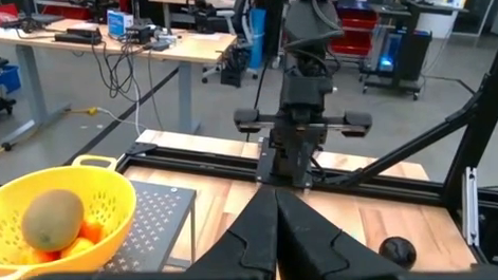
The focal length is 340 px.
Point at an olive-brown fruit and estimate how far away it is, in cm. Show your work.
Position in the image: (54, 212)
Edge pixels: (52, 190), (52, 250)
Span in the image = 250 - 190 = 60 px
Physical span ~ 5.8 cm
Depth = focal length * physical span / span in the image = 340 * 5.8 / 60 = 32.9 cm
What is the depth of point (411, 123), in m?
3.217
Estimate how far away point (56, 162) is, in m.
2.297
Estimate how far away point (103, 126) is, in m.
2.781
